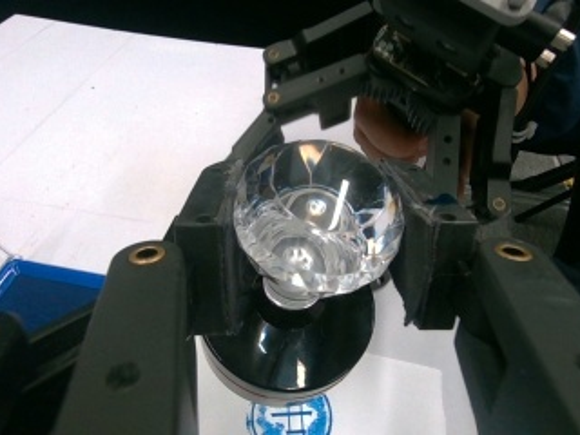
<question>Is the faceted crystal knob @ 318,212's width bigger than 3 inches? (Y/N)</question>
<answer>N</answer>
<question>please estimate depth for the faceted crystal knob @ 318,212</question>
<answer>0.10 metres</answer>
